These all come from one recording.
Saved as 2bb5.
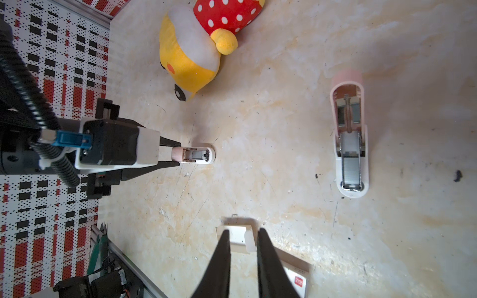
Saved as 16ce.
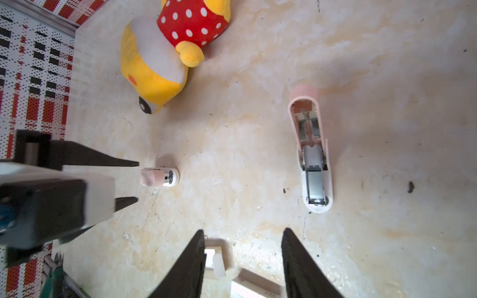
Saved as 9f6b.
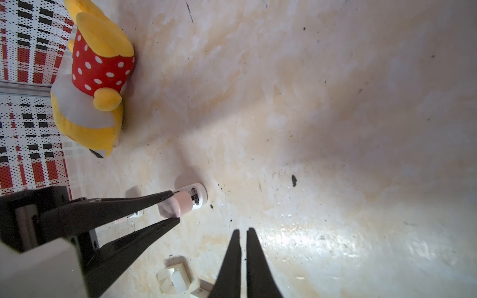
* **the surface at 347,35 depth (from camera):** 106 mm.
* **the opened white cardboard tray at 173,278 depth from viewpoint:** 220 mm.
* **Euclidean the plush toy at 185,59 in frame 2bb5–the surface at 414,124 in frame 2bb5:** 264 mm.
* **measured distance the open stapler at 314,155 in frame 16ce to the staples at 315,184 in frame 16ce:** 26 mm.
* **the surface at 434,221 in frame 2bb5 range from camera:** 139 mm.
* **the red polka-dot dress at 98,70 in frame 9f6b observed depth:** 217 mm.
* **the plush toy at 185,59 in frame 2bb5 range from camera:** 232 mm.
